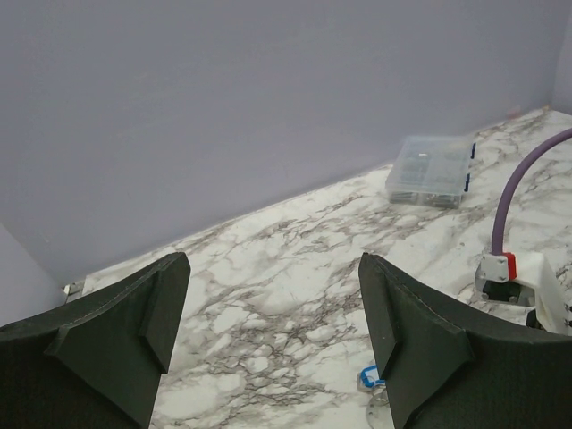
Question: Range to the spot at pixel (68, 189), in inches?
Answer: 24.5

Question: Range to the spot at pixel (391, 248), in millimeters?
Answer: 574

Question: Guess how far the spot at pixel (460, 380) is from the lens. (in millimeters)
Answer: 66

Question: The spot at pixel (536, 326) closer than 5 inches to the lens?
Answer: No.

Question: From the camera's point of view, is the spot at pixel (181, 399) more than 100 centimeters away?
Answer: No.

